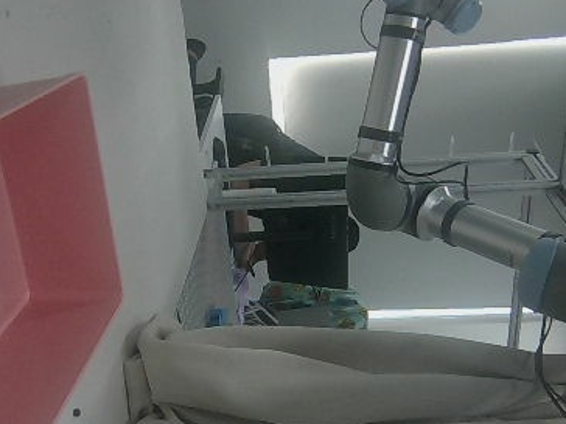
- camera range to the spot at pixel (136, 390): 107.7cm
- the spot at pixel (529, 353) → the spot at pixel (443, 225) length: 31.1cm
- sensor-to-spot at pixel (174, 395) distance: 105.9cm
- distant one of the spot at pixel (555, 193), the spot at pixel (443, 225): the spot at pixel (555, 193)
- the spot at pixel (17, 11) camera depth: 77.5cm
- camera range to the spot at pixel (529, 353): 116.1cm
- the spot at pixel (126, 348) camera depth: 109.1cm
- point-to-point distance the spot at pixel (136, 390)–the spot at pixel (126, 348): 6.6cm
